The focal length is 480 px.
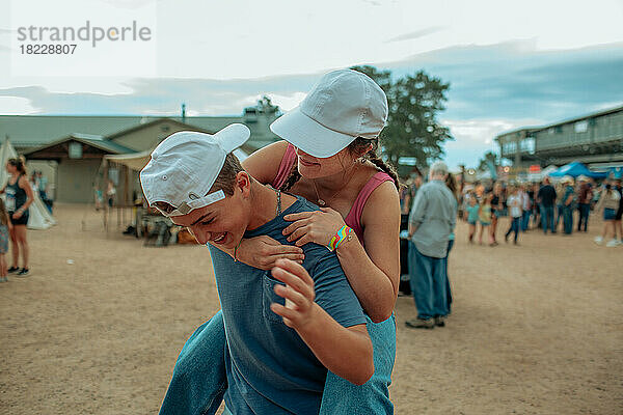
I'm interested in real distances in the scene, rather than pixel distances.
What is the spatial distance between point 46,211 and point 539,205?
19574 mm

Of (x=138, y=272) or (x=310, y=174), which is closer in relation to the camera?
(x=310, y=174)

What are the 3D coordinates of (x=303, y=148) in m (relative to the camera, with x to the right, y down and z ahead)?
(-0.03, -0.20, 1.63)

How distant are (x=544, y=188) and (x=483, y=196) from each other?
17.4ft

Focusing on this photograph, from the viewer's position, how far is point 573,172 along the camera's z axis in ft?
88.0

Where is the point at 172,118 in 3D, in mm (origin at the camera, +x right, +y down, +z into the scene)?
(-9538, -6109, 33188)

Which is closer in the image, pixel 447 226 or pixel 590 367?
pixel 590 367

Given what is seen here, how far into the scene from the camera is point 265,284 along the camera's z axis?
5.15 ft

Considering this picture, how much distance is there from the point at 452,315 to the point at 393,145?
41053 millimetres

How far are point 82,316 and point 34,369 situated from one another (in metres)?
1.89

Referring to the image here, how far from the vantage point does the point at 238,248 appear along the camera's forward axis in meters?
1.59

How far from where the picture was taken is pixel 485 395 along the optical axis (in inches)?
177

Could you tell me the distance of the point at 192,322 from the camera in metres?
6.53

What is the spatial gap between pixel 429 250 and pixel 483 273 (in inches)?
188

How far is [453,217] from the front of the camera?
6.64 meters

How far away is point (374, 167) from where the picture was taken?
2.02 meters

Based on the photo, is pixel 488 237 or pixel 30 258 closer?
pixel 30 258

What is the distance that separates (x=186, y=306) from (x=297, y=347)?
241 inches

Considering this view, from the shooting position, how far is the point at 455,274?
10.4 metres

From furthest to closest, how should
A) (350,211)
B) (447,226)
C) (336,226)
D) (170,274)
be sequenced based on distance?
(170,274), (447,226), (350,211), (336,226)

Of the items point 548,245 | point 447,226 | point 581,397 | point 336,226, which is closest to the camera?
point 336,226

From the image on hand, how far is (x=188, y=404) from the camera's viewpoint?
193 centimetres

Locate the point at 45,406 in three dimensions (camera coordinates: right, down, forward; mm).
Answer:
(-2239, 1672, 4055)
